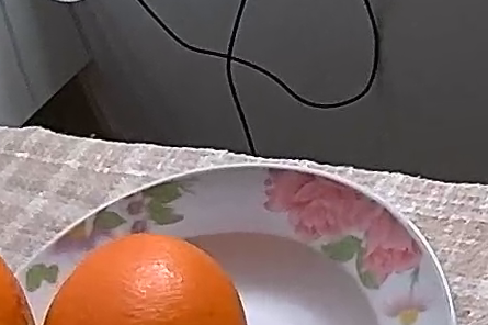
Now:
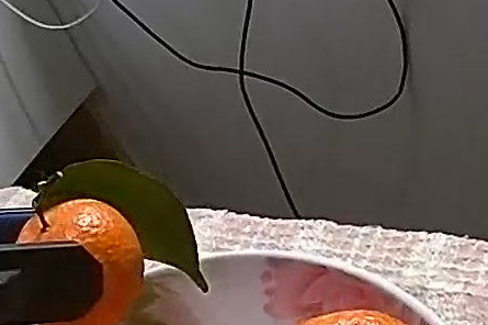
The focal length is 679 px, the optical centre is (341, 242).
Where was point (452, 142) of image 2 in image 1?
[411, 136]
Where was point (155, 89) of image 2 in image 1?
[146, 67]
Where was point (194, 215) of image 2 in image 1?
[200, 153]
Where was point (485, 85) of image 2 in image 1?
[445, 86]
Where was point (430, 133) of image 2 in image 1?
[392, 126]
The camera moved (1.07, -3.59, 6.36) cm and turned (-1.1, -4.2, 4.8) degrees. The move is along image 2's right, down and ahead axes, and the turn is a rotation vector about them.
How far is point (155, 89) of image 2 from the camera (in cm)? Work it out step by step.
Match in image 1: (146, 67)
Lens distortion: too large to triangulate
Depth: about 66.4 cm
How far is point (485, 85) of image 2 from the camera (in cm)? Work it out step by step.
Match in image 1: (445, 86)
Lens distortion: too large to triangulate
Depth: about 51.2 cm
